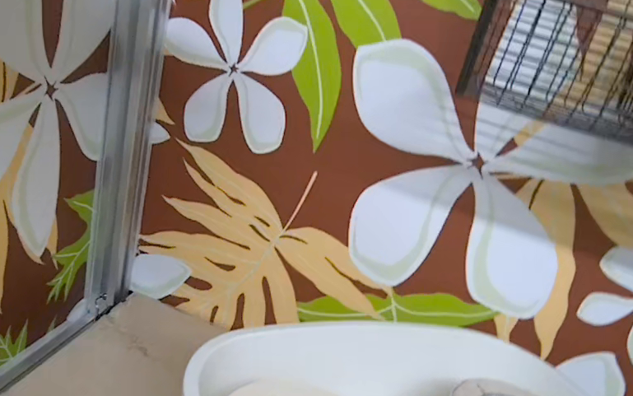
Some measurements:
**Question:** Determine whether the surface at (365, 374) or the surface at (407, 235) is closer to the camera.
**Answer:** Pretty sure it's the surface at (365, 374).

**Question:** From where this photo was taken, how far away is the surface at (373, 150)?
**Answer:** Somewhere near 514mm.

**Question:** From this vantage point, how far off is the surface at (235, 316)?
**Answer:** It's 584mm away.

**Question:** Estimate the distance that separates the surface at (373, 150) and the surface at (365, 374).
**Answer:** That's roughly 188mm.

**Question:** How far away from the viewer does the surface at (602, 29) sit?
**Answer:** 441mm.

